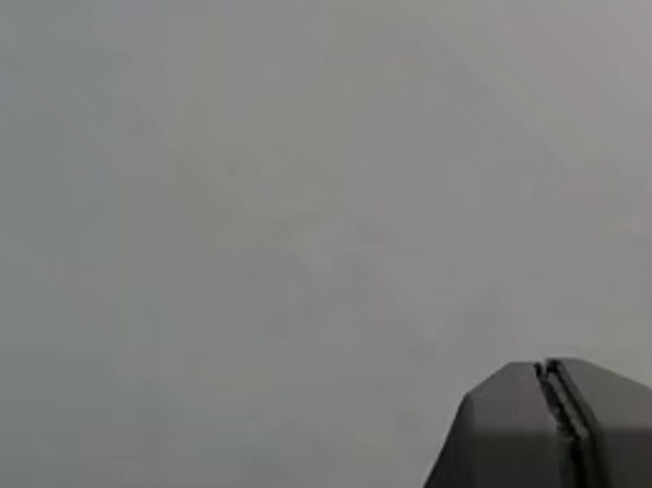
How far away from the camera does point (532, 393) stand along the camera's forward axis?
0.083m

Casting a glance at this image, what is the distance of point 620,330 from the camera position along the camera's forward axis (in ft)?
0.709

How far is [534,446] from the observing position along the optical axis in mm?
73

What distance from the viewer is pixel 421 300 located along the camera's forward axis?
0.207 m

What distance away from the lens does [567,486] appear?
0.228 ft

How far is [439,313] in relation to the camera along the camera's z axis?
0.205 metres

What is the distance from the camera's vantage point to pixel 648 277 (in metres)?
0.233
